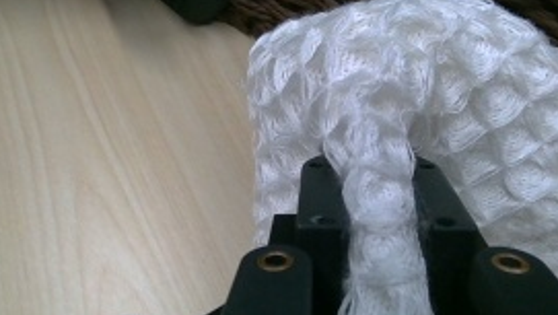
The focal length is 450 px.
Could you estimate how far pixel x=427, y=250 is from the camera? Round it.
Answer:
~0.07 meters.
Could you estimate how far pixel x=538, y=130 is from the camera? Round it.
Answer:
~0.10 meters.
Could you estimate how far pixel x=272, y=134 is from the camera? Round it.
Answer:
~0.12 meters.
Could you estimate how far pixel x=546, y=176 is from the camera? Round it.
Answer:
~0.10 meters.
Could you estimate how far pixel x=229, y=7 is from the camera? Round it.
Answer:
~0.22 meters.
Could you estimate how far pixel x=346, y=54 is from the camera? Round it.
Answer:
~0.10 meters.
